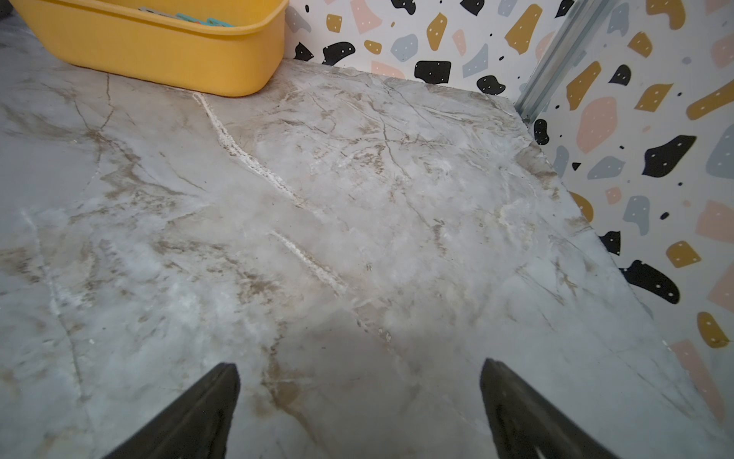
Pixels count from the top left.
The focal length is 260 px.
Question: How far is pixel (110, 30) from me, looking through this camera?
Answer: 22.4 centimeters, roughly.

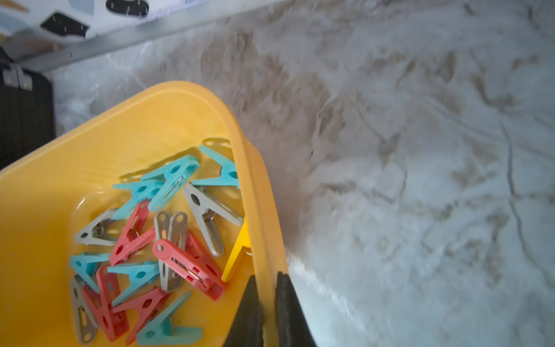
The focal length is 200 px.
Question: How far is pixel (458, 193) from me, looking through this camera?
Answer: 13.7 centimeters, roughly.

